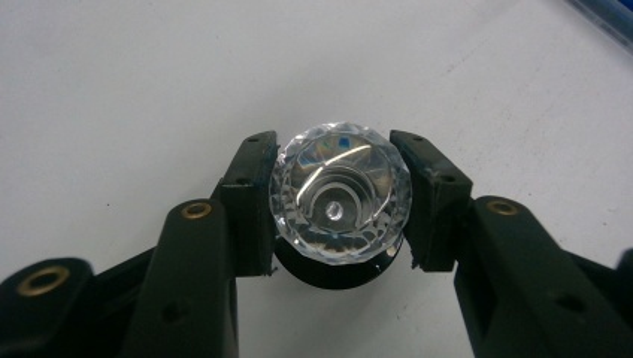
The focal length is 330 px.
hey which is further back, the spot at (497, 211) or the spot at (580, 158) The spot at (580, 158).
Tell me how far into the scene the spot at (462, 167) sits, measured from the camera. Approximately 14.9 cm.
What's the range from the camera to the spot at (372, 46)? Approximately 16.5 cm.
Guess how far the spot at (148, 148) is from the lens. Approximately 15.3 cm.
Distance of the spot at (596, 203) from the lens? Approximately 14.4 cm.
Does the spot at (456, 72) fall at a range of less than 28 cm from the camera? Yes.
